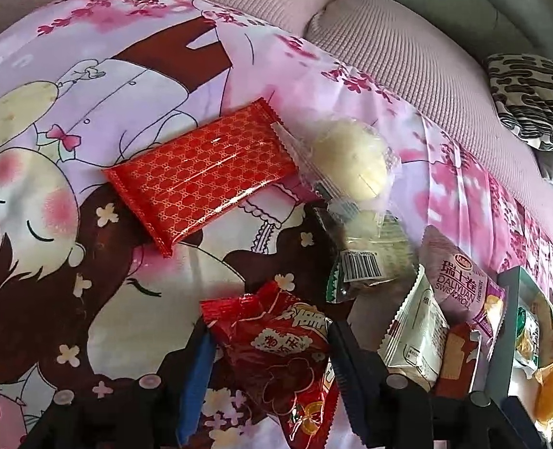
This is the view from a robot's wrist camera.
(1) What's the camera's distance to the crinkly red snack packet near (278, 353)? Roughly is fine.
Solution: 10 centimeters.
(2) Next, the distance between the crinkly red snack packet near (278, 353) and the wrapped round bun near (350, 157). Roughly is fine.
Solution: 12 centimeters.
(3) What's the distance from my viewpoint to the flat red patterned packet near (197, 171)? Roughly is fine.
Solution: 16 centimeters.
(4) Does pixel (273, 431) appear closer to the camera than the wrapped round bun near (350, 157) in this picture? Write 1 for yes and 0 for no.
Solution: 1
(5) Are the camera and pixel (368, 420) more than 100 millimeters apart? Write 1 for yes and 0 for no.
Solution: 0
